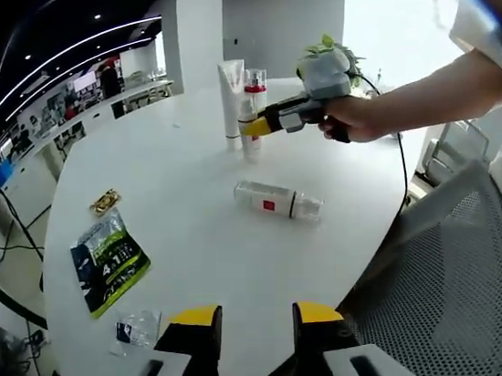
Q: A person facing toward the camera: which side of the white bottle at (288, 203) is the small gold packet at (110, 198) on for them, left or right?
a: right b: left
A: a
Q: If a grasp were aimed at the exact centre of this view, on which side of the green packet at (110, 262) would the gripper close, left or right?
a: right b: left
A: a
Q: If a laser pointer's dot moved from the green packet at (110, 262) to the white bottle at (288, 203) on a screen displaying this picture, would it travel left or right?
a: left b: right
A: b
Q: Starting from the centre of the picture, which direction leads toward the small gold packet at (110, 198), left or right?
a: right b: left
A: b
